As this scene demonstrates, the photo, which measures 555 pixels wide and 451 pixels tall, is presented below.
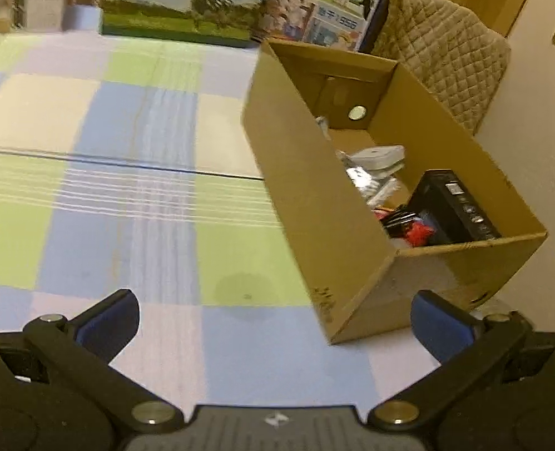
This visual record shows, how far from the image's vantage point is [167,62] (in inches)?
23.73

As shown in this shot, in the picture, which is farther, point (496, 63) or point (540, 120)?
point (496, 63)

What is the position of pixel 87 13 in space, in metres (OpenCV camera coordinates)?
(-0.363, -0.395, 0.650)

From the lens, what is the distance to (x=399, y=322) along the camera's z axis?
36.6 cm

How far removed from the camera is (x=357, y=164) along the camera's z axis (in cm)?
49.4

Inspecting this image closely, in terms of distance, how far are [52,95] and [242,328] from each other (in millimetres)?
393

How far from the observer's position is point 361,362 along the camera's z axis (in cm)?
35.0

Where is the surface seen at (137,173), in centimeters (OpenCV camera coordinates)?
(-15.2, -5.5, 42.9)

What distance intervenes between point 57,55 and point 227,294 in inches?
18.34

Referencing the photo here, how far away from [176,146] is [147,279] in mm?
193

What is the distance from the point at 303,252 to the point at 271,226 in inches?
2.31

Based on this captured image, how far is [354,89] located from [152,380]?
45.4 cm

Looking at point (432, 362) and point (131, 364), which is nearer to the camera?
point (131, 364)

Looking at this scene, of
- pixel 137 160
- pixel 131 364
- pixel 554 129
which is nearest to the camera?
pixel 131 364

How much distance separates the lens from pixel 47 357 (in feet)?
0.243

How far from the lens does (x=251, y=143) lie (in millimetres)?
515

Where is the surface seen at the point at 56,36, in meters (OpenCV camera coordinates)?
(-0.370, -0.308, 0.568)

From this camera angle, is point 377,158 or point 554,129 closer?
point 377,158

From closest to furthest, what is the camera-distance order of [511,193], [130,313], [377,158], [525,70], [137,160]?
1. [130,313]
2. [511,193]
3. [137,160]
4. [377,158]
5. [525,70]

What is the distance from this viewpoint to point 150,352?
0.992ft

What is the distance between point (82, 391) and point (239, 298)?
29.9cm

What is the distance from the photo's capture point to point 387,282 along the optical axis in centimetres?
29.2

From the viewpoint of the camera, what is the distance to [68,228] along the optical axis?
1.162ft
